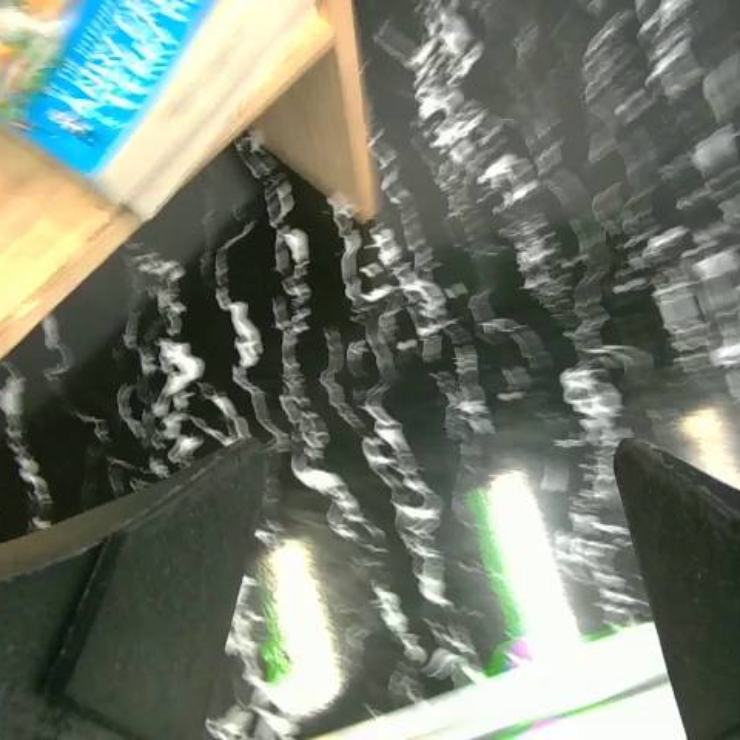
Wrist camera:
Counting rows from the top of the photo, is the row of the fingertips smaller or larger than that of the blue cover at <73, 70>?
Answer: Larger.
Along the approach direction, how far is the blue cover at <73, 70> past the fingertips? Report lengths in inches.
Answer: 5.7 inches.
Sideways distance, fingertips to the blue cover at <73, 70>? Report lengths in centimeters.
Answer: Left 13.9 centimeters.
